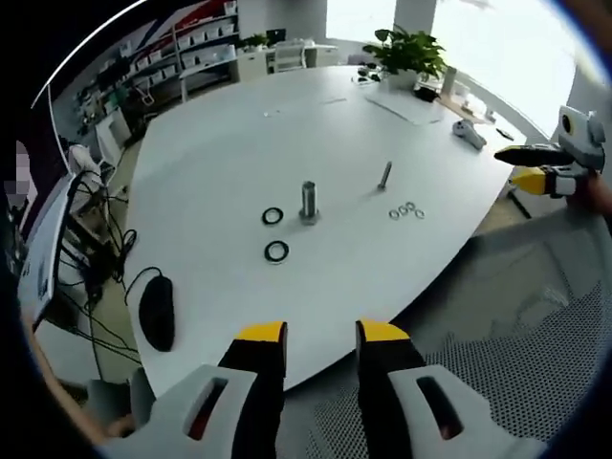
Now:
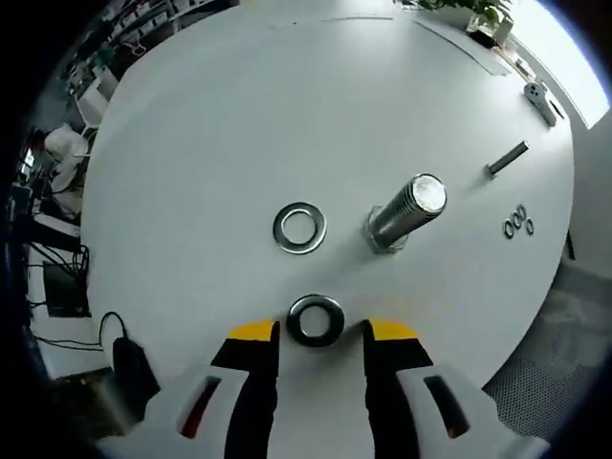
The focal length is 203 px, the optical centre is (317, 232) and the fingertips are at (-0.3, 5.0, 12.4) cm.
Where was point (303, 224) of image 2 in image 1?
[274, 215]
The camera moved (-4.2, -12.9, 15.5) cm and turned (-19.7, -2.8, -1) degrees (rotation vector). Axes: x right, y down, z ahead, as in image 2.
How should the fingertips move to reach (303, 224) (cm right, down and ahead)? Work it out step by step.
Match in image 1: (274, 215)
Lens distortion: small
With the camera's turn undone = (274, 215) rotated by (19.7, 2.8, 1) degrees = (282, 139)
Shift in y = 139 - 224 = -85 px
Pixels from centre = 139 - 232 = -93 px
Depth = (focal length * move down - pixels from centre * move ahead) / shift = (203 * (-12.9) - (-93) * 15.5) / (-85) = (-2618.7 - (-1441.5)) / (-85) = -1177.2 / (-85) = 13.8 cm
Right of the camera = (x - centre x) * depth / focal length = (303 - 317) * 13.8 / 203 = -1.0 cm
Down from the camera = (y - centre y) * depth / focal length = (224 - 232) * 13.8 / 203 = -0.5 cm
From the fingertips = (right, down, depth) - fingertips = (-1.0, -0.5, 13.8) - (-0.3, 5.0, 12.4) = (-0.7, -5.5, 1.4) cm
Between the fingers? no
